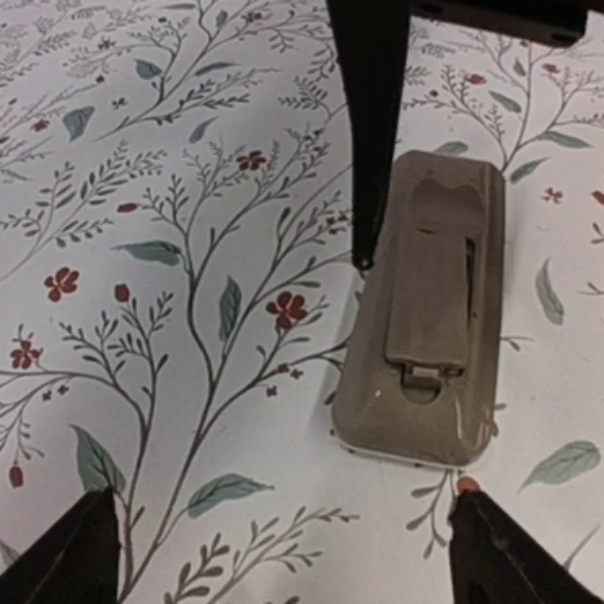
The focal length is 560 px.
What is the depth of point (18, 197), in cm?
26.1
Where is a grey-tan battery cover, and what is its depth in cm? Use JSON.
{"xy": [420, 370], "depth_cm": 15.4}
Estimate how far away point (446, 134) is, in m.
0.267
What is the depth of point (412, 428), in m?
0.149
